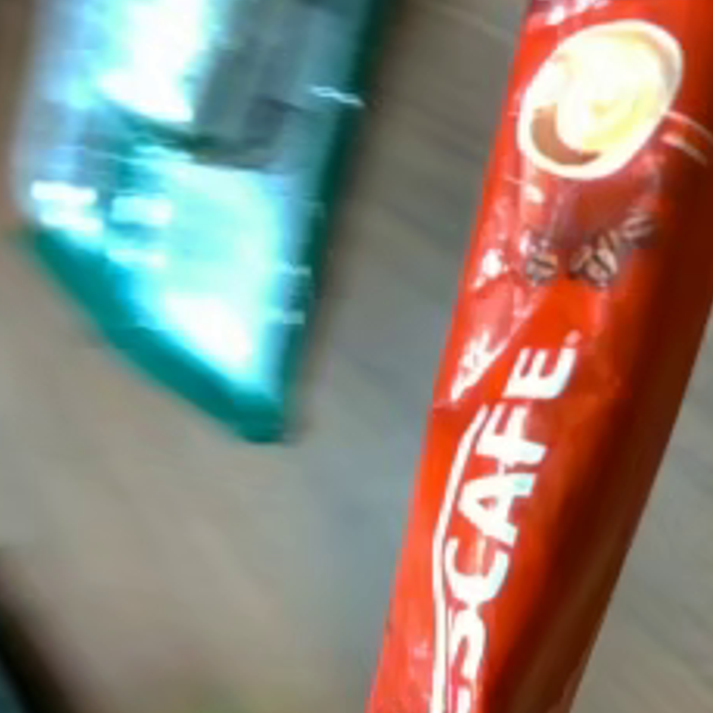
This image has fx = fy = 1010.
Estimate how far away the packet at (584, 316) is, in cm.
9.9
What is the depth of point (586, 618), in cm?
9.1
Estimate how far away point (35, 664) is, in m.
0.453
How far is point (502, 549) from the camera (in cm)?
8.9
